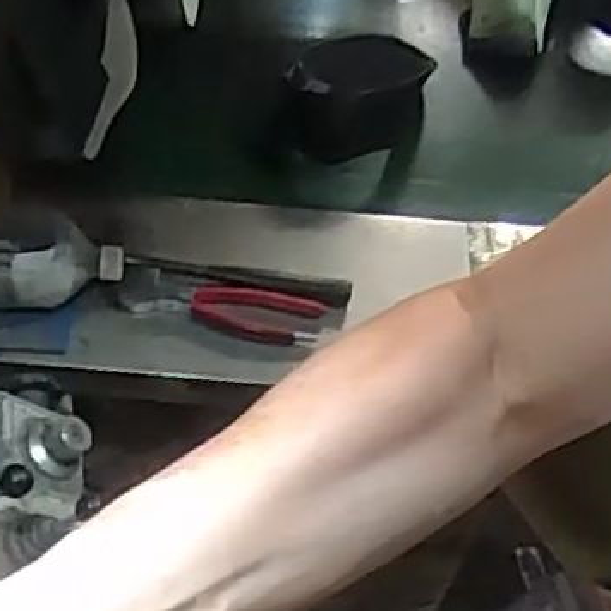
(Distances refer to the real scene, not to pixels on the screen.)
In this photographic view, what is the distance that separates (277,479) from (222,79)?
98.4cm

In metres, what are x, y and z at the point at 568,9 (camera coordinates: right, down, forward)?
(0.368, -0.416, 1.424)

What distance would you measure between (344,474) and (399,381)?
0.04 m

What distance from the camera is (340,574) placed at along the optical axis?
1.226 ft

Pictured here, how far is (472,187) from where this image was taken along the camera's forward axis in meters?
1.16

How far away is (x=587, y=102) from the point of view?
1.37 metres

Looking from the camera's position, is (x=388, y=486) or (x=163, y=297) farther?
(x=163, y=297)

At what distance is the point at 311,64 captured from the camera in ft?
3.93

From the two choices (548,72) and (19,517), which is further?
(548,72)

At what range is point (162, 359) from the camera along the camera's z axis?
0.88 meters

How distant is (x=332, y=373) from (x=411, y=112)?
0.77 meters

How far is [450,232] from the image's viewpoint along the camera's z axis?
103.2 centimetres

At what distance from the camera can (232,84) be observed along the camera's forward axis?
1.27 m

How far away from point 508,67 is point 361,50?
0.730 feet

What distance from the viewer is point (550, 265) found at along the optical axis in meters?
0.38

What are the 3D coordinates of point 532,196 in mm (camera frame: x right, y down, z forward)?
(262, -126, 1168)

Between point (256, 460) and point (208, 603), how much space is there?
0.171 ft

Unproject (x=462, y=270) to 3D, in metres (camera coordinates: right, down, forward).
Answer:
(0.159, -0.036, 1.021)

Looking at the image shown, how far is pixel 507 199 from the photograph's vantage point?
1168 millimetres

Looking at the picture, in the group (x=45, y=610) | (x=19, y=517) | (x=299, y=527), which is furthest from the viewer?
(x=19, y=517)

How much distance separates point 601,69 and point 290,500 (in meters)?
1.18

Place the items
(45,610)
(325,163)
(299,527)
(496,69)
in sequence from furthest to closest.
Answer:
(496,69)
(325,163)
(299,527)
(45,610)
